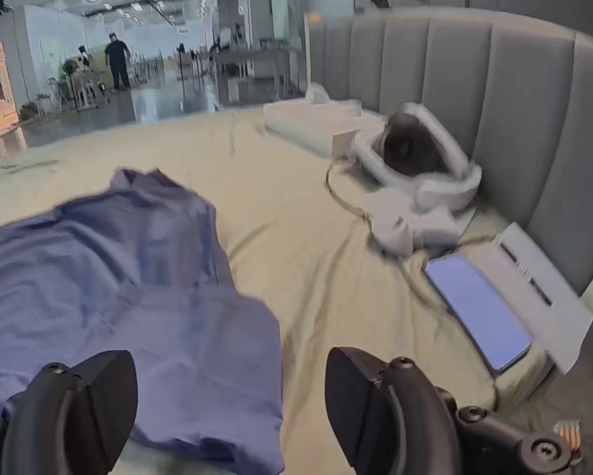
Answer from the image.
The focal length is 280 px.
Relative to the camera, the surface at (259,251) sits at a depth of 36cm.
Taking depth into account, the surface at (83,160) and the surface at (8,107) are 758cm apart.
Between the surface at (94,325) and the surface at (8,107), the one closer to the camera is the surface at (94,325).
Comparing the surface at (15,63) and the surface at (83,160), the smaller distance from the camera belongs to the surface at (83,160).
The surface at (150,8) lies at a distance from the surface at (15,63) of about 361cm.
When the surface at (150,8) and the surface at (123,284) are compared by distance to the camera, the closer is the surface at (123,284).
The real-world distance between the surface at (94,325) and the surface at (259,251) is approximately 21cm.
